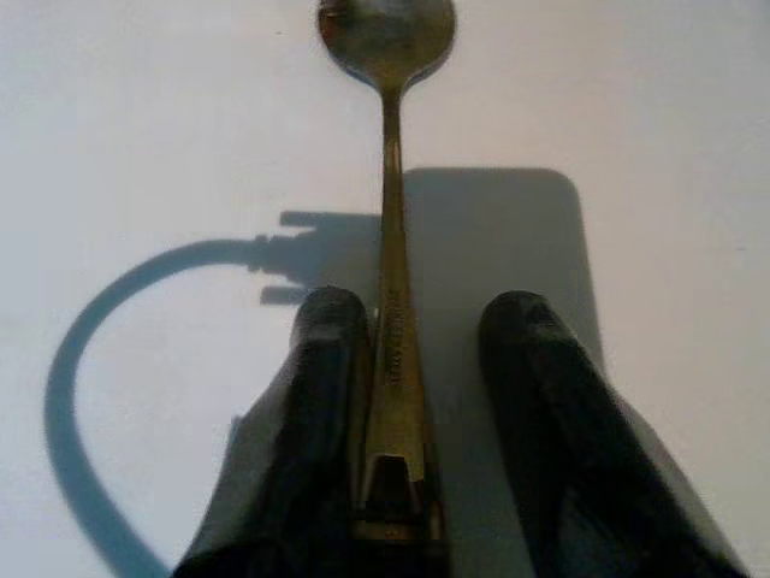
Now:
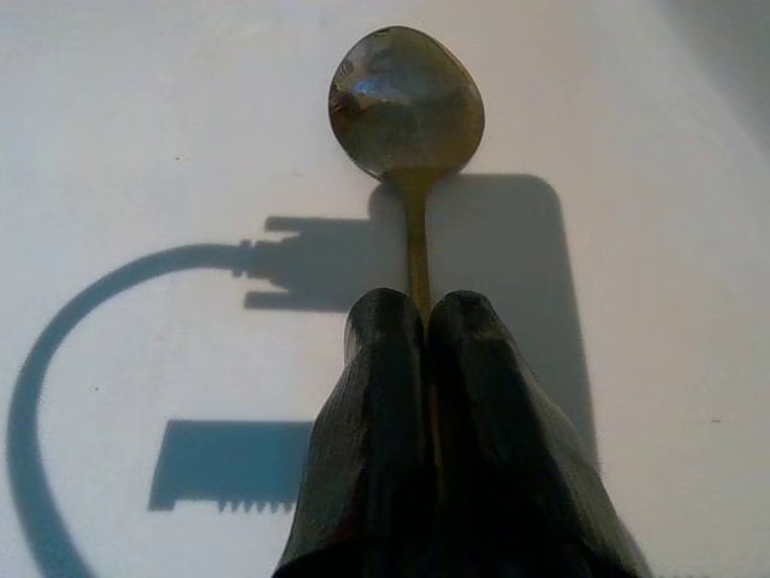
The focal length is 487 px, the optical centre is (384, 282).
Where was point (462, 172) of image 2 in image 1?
moved
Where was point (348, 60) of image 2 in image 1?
out of view
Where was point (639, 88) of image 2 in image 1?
out of view
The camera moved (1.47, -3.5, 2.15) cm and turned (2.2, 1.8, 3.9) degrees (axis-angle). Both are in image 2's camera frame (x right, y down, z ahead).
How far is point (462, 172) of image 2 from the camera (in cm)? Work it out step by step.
Match in image 1: it moved, so can't triangulate
Depth ≈ 12.3 cm
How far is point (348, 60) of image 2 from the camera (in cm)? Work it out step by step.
Match in image 1: out of view, so can't triangulate
Depth ≈ 13.7 cm
